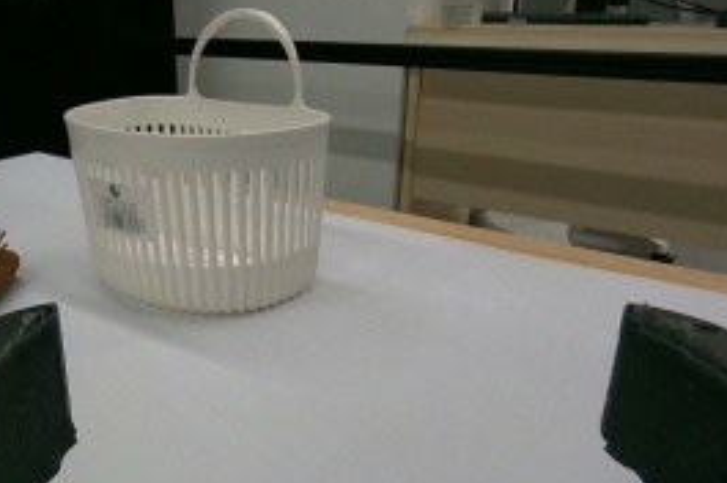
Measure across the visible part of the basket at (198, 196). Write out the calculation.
Actual size ≈ 14.0 cm
Opposite edges: (81, 191), (329, 143)
Size in pixels = sqrt((329 - 81)^2 + (191 - 143)^2) = 253 px
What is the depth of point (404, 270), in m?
0.392
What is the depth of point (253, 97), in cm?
167.7
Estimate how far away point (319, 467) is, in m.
0.222
